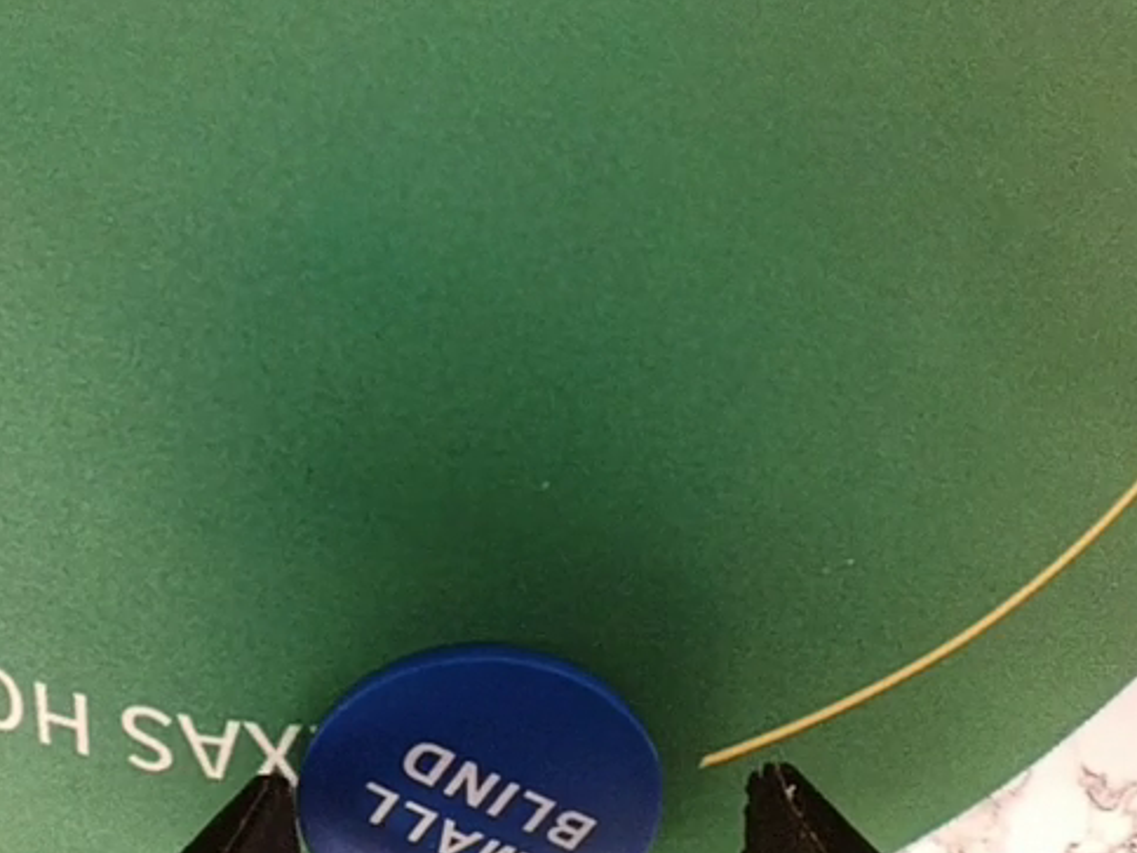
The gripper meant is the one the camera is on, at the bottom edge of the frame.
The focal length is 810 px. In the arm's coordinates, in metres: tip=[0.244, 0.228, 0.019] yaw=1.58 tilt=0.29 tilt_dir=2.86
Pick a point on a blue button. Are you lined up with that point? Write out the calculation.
Blue button: pixel (480, 783)
Spot straight below the gripper: (524, 807)
Error right in the image ≈ -0.006 m
Error up in the image ≈ 0.004 m
Image right, in the arm's axes = (cos(yaw), sin(yaw)) = (cos(1.58), sin(1.58)) = (-0.009, 1.000)
Image up, in the arm's axes = (-sin(yaw), cos(yaw)) = (-1.000, -0.009)
Move = error right × image right + error up × image up = -0.006 × (-0.009, 1.000) + 0.004 × (-1.000, -0.009) = (-0.004, -0.006) m
Target = tip + move = (0.244, 0.228) + (-0.004, -0.006) = (0.240, 0.222) m
Distance to move = √((-0.004)² + (-0.006)²) = 0.007 m
Lined up (within 0.02 m)? 0.007 < 0.02, so yes
